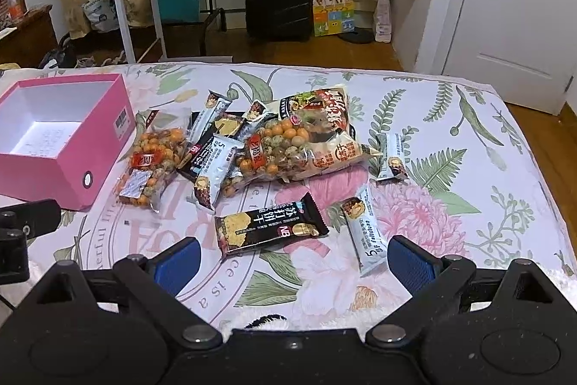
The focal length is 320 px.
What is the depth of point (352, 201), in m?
0.380
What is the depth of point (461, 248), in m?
0.362
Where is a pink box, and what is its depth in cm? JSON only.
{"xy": [35, 171], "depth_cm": 33.4}
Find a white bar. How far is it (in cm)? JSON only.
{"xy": [363, 232], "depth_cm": 34.5}
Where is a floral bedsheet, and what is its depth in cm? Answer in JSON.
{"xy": [448, 128], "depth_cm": 52.3}
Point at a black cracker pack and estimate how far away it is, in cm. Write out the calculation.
Position in the image: (269, 225)
Endpoints: (217, 235), (320, 214)
Apparent size = sqrt((320 - 217)^2 + (235 - 214)^2) = 105 px
Actual size: about 12.6 cm
Distance from the camera = focal length * actual size / apparent size = 320 * 12.6 / 105 = 38.4 cm
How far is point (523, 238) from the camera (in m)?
0.364
